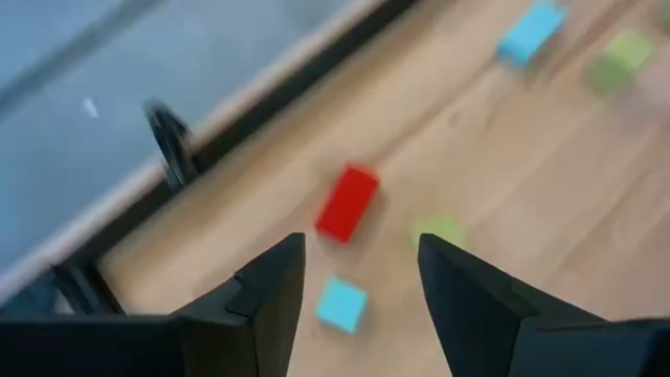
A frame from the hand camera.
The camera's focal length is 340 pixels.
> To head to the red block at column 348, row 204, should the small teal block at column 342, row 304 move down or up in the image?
up
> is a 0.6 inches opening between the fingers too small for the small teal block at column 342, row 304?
yes
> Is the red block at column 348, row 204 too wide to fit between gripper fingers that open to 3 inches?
no
